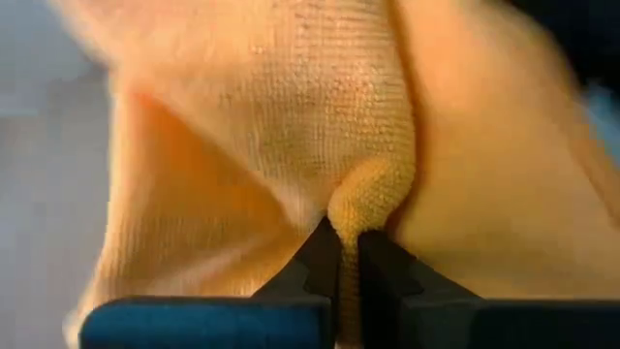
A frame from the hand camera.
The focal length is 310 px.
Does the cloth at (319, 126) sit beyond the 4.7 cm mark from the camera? yep
